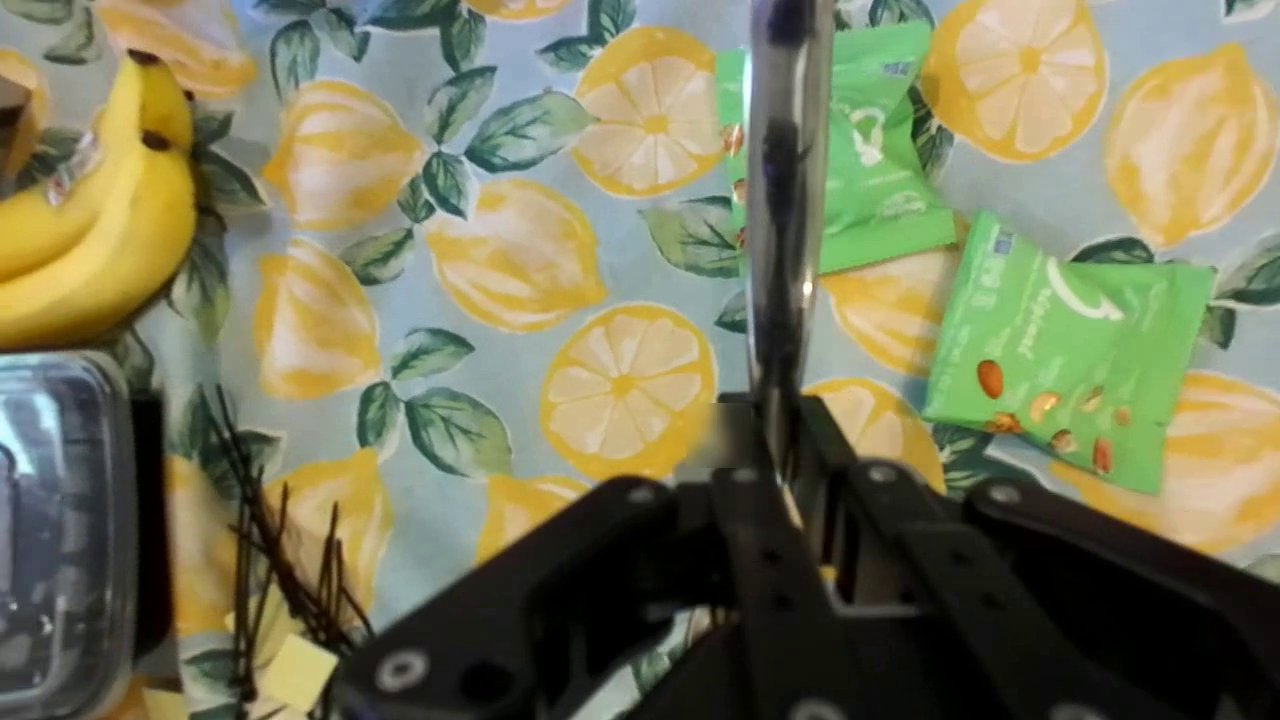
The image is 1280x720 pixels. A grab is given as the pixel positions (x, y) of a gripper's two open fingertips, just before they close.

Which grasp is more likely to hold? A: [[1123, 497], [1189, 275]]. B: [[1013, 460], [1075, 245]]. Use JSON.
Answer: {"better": "B", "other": "slips"}

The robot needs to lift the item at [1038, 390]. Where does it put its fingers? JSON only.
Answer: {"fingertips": [[1011, 460], [1078, 244]]}

